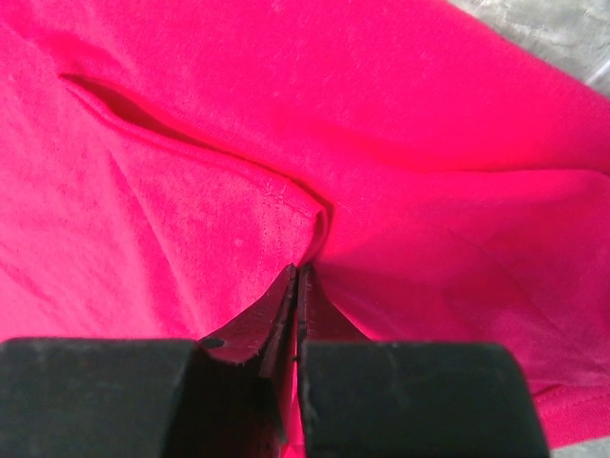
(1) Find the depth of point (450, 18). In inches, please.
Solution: 3.7 in
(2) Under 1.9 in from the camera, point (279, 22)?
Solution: no
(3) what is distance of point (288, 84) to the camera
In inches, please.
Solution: 4.6 in
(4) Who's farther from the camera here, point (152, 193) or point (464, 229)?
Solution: point (152, 193)
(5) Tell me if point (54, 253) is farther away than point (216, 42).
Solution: yes
